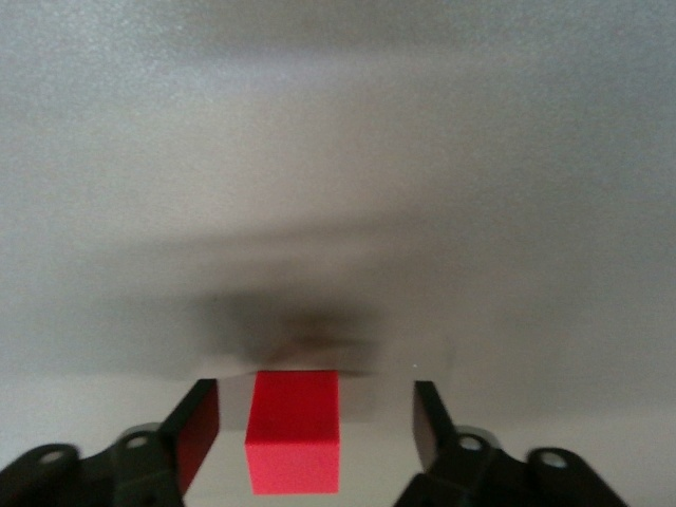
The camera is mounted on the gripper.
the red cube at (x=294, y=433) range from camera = 14.4 cm.
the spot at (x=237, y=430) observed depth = 18.4 cm.
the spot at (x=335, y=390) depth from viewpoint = 15.7 cm.
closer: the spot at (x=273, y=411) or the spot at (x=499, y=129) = The spot at (x=499, y=129).
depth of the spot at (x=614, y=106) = 11.0 cm.
